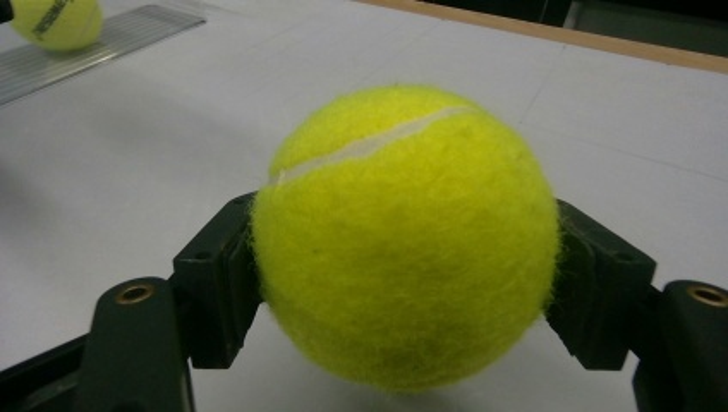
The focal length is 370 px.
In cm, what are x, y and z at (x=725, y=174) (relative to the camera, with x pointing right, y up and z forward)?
(20.6, 1.8, 21.2)

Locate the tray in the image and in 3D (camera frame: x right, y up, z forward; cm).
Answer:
(129, 40), at (-21.4, 15.2, 34.0)

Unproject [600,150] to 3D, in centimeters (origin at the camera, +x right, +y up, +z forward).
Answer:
(14.5, 3.4, 22.7)

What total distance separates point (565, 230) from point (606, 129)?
0.685ft

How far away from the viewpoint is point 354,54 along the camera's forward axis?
0.32 meters

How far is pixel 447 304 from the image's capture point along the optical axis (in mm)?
53

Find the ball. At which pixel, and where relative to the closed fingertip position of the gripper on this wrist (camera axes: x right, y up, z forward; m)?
[404, 236], offset (-0.003, 0.002, -0.062)

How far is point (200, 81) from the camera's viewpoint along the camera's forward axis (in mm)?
288

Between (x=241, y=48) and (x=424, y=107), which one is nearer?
(x=424, y=107)

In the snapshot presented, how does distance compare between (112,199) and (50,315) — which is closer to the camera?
(50,315)

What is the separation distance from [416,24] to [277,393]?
35.0 centimetres

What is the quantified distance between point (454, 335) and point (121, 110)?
28.7 centimetres

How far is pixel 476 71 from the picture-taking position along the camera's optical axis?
0.981ft

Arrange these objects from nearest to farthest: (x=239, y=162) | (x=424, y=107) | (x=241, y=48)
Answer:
(x=424, y=107) → (x=239, y=162) → (x=241, y=48)

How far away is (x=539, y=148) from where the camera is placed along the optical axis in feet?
0.75

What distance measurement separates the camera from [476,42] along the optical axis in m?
0.34

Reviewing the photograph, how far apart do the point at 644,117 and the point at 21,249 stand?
36.9 centimetres

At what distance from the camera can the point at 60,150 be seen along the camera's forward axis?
227 mm

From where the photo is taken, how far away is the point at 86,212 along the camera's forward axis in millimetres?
191
